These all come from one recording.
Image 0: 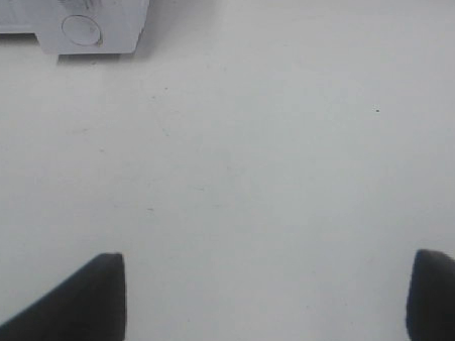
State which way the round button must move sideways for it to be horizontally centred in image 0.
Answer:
Right
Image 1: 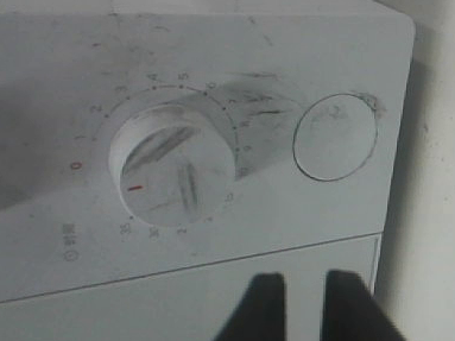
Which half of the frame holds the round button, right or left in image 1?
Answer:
Right
